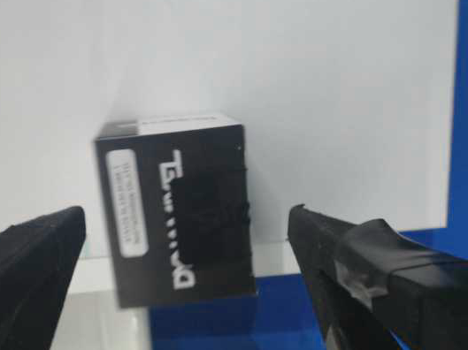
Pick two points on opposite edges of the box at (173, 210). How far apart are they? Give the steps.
Real size ≈ 4.7 cm
Opposite edges: (106, 216), (248, 204)
Size in the image = √((248 − 106)² + (216 − 204)²) = 143 px
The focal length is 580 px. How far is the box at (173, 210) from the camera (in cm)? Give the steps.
Distance from the camera = focal length × real size / size in the image = 580 × 4.7 / 143 = 19.1 cm
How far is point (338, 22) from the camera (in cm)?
23.1
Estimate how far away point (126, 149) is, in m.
0.184
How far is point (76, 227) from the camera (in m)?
0.151
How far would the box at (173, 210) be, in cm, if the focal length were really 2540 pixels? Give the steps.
Distance from the camera = focal length × real size / size in the image = 2540 × 4.7 / 143 = 83.5 cm
